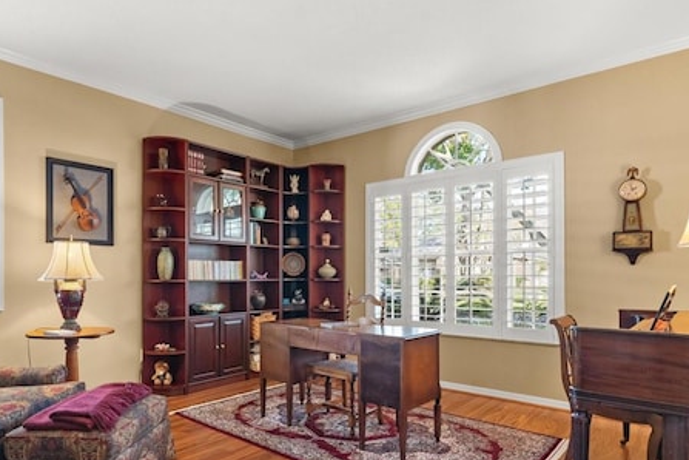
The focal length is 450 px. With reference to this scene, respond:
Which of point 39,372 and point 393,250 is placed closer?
point 39,372

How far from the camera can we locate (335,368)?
330cm

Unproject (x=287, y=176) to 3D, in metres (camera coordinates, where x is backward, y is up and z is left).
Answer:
(-5.91, 0.68, 0.77)

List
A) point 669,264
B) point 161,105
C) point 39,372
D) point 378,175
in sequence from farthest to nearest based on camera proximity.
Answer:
point 378,175 > point 161,105 > point 669,264 > point 39,372

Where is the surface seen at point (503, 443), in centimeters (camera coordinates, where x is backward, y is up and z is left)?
(-318, -149, -109)

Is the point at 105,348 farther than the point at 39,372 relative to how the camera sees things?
Yes

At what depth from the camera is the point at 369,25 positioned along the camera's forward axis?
11.3 feet

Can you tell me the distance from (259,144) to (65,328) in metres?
3.43

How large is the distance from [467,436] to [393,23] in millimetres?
3032

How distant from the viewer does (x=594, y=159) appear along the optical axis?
420 cm

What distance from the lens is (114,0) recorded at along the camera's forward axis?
2.95 m

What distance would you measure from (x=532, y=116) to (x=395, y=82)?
4.32 ft

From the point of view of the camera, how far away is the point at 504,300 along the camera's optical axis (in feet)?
14.8

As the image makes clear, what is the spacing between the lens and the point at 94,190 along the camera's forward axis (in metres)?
3.99

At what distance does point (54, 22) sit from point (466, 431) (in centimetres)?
424

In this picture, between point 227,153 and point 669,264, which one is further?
point 227,153

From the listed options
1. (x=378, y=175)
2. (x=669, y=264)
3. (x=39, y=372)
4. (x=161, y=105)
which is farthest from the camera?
(x=378, y=175)

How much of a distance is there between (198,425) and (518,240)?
332 centimetres

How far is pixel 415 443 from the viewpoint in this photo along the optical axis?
308 cm

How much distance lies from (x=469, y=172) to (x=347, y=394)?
2.53m

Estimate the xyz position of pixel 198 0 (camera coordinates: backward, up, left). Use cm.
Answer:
(-302, 151, 98)

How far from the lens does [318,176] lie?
19.1 feet

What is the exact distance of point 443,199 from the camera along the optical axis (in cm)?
495
